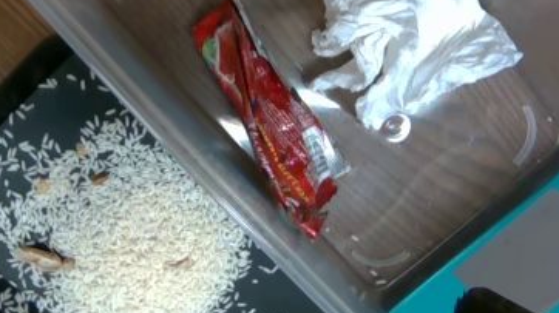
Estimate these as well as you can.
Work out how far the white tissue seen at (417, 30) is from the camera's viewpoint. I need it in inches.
9.7 in, roughly.

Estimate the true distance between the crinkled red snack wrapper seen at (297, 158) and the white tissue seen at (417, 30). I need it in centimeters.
Estimated: 9.5 cm.

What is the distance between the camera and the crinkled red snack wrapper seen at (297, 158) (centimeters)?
Looks like 29.0 cm.

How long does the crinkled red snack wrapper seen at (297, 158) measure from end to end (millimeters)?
Estimated 131 mm.

